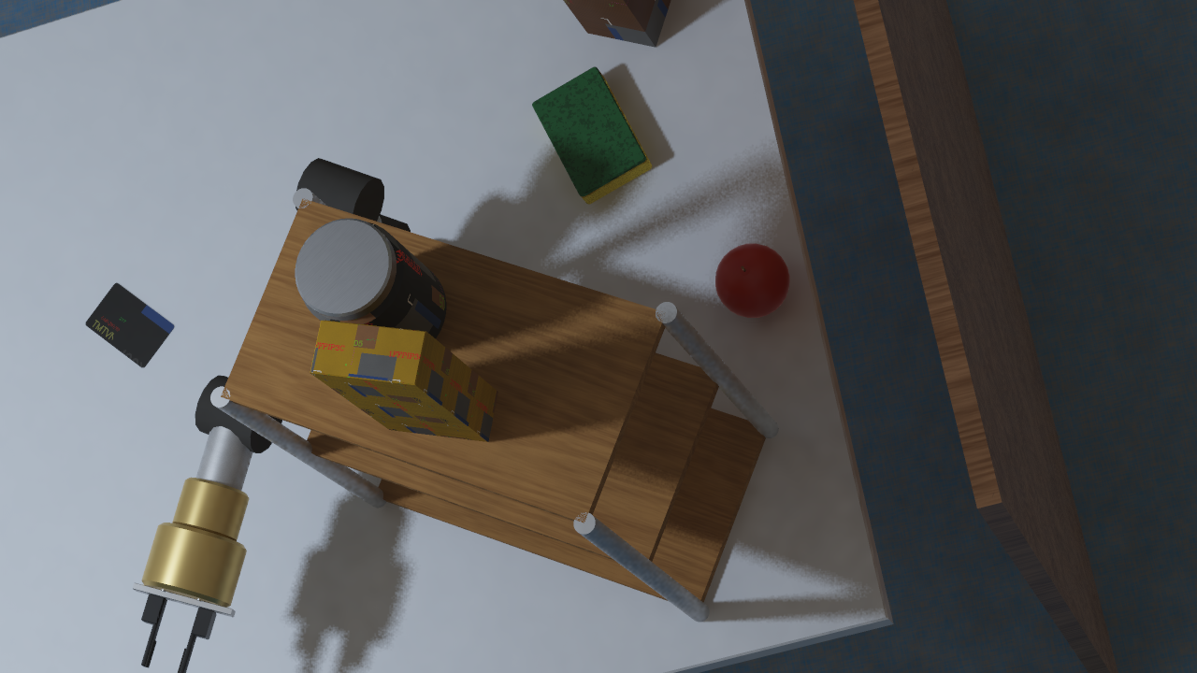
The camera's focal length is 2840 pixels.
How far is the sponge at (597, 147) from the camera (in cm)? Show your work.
Real size ≈ 11.9 cm
Edge pixels: (563, 84), (618, 186)
Apparent size = √((618 − 563)² + (186 − 84)²) = 116 px
Distance from the camera = focal length × real size ÷ apparent size = 2840 × 11.9 ÷ 116 = 291.3 cm
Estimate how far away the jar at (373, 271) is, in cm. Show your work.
Real size ≈ 7.8 cm
Edge pixels: (365, 324), (380, 227)
Apparent size = √((380 − 365)² + (324 − 227)²) = 98 px
Distance from the camera = focal length × real size ÷ apparent size = 2840 × 7.8 ÷ 98 = 226.0 cm
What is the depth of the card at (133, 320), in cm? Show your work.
Real size ≈ 5.3 cm
Edge pixels: (114, 346), (145, 304)
Apparent size = √((145 − 114)² + (346 − 304)²) = 52 px
Distance from the camera = focal length × real size ÷ apparent size = 2840 × 5.3 ÷ 52 = 289.5 cm
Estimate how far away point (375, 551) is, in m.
2.743
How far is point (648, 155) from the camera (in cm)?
277.9
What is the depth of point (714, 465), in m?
2.662
